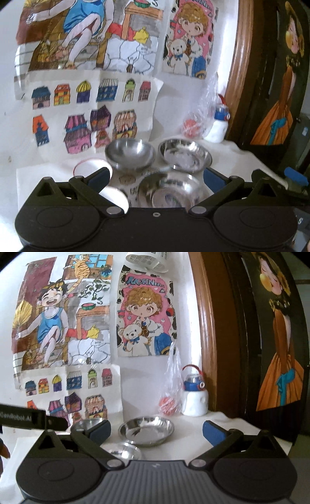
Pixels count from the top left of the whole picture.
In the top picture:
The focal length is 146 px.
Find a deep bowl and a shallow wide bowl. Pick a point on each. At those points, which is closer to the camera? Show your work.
Deep bowl: at (130, 153), depth ≈ 37.7 cm
Shallow wide bowl: at (185, 155), depth ≈ 44.6 cm
Comparison: 37.7 < 44.6
Closer to the camera: deep bowl
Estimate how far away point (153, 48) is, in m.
0.36
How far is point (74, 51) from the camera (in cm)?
24.6
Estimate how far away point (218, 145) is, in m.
0.56
